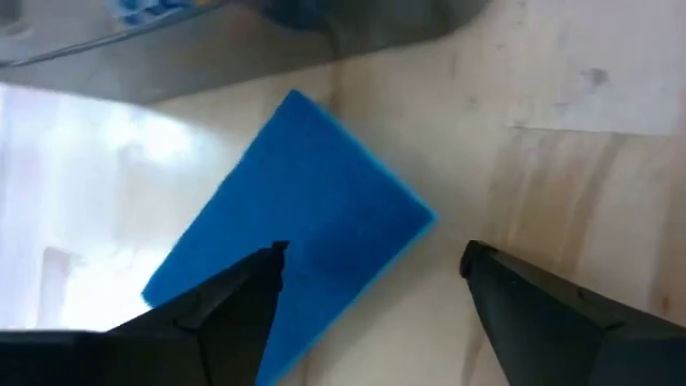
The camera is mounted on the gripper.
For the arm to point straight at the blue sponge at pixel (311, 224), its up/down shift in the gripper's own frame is 0.4 inches up.
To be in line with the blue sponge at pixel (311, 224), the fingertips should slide 0.8 inches to the left.
